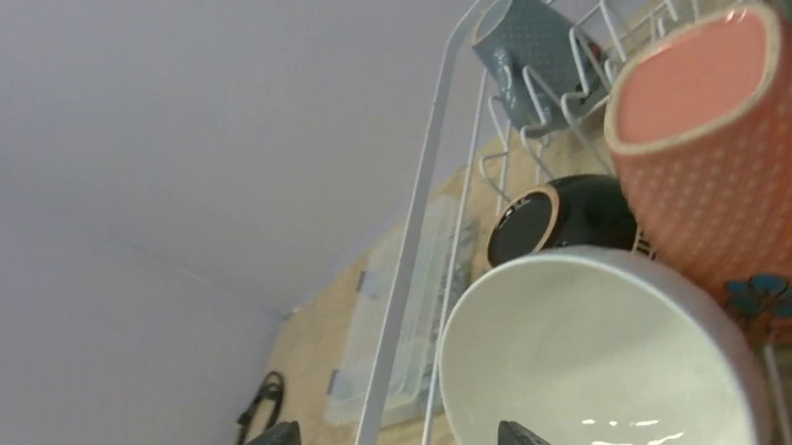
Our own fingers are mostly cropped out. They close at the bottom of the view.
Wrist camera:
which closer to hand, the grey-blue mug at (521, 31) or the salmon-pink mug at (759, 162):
The salmon-pink mug
